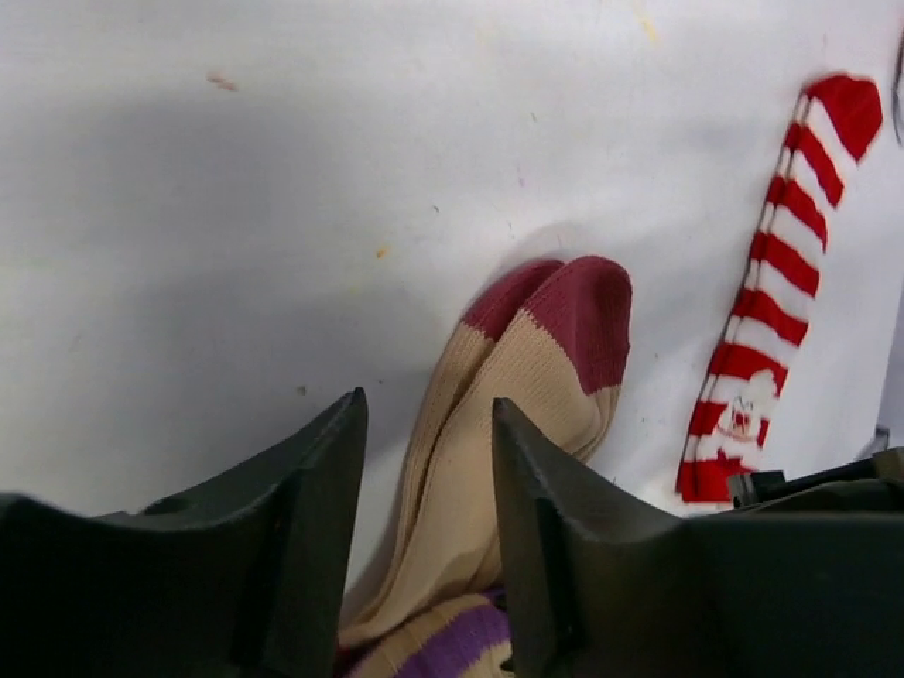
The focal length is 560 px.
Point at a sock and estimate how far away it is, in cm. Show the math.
Location: (836, 120)
Endpoints: (703, 500), (851, 78)
Span in pixels = √((851 - 703)² + (500 - 78)²) = 447 px
Real span ≈ 24.5 cm
Depth = focal length × real span / span in pixels = 560 × 24.5 / 447 = 30.7 cm
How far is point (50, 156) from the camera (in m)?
0.103
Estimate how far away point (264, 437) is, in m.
0.143
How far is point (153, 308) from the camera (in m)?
0.120
